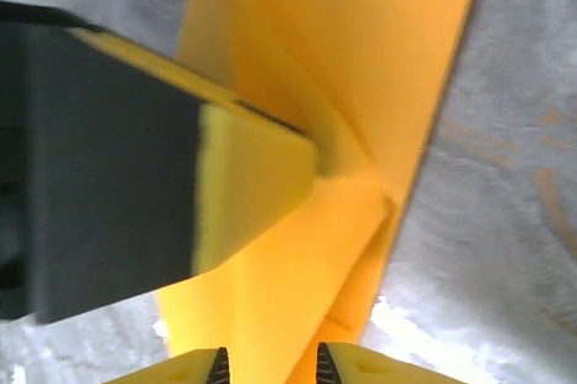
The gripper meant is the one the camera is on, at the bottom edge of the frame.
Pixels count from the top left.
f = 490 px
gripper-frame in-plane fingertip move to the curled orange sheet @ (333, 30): Right by 0.017 m, then up by 0.054 m
